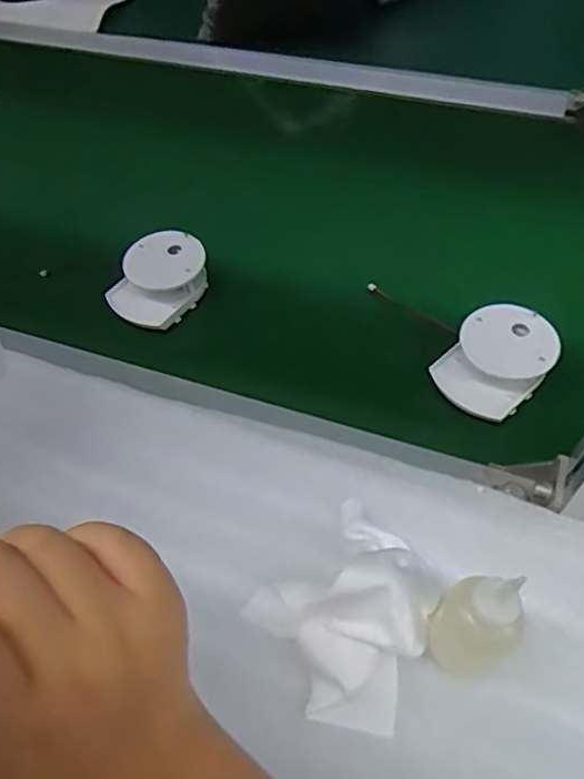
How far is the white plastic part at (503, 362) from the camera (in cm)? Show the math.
Edge pixels: (535, 311), (459, 408)
Physical size: about 8.5 cm
Apparent size = sqrt((535 - 459)^2 + (408 - 311)^2) = 123 px
Focal length: about 620 px
Depth = focal length * physical size / apparent size = 620 * 8.5 / 123 = 42.8 cm
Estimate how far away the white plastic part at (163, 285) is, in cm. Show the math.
Edge pixels: (106, 291), (206, 291)
Physical size: about 7.9 cm
Apparent size = 206 - 106 = 100 px
Depth = focal length * physical size / apparent size = 620 * 7.9 / 100 = 49.0 cm
